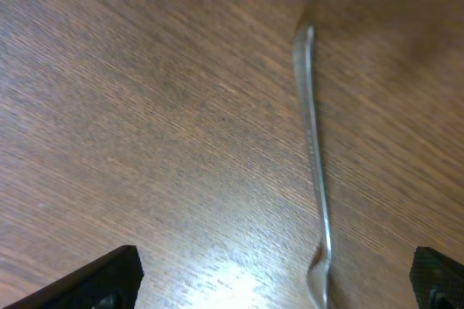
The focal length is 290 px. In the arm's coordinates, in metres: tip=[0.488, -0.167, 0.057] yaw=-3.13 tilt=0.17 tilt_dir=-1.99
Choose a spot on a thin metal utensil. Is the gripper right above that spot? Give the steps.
Thin metal utensil: at (304, 43)
Where the gripper would land: (265, 192)
Gap right in the image: about 0.018 m
Gap up in the image: about 0.075 m
Image right, in the arm's axes = (cos(yaw), sin(yaw)) = (cos(-3.13), sin(-3.13)) = (-1.000, -0.012)
Image up, in the arm's axes = (-sin(yaw), cos(yaw)) = (0.012, -1.000)
Move = gap right * image right + gap up * image up = 0.018 * (-1.000, -0.012) + 0.075 * (0.012, -1.000) = (-0.017, -0.075) m
Target = tip + move = (0.488, -0.167) + (-0.017, -0.075) = (0.471, -0.242) m
Distance to move = sqrt((-0.017)^2 + (-0.075)^2) = 0.077 m
Lined up (within 0.02 m)? 0.077 >= 0.02, so no
